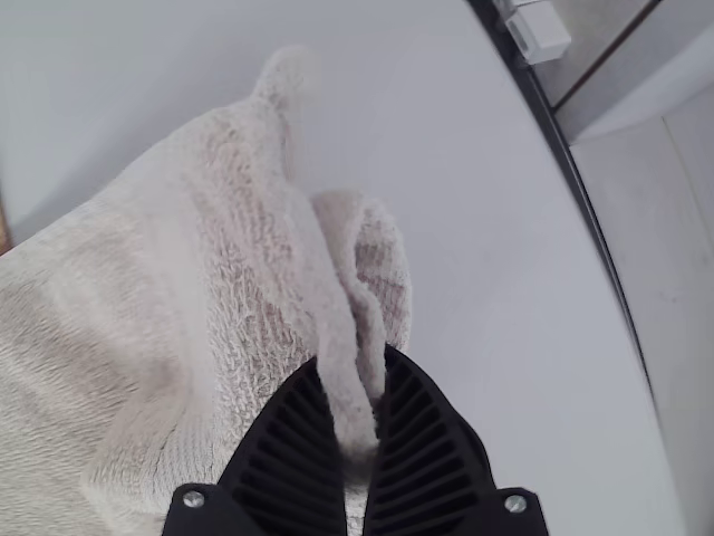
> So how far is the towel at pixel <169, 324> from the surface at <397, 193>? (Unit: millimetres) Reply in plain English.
Straight line: 81 millimetres.
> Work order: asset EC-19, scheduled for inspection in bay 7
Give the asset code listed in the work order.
EC-19
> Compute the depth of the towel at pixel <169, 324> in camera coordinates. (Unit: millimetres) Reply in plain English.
The depth is 183 millimetres.
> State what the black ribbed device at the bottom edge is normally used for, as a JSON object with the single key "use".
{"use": "gripping and holding objects"}
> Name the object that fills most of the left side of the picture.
a pale towel
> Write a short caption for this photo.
Gripper pinching a fold of cloth
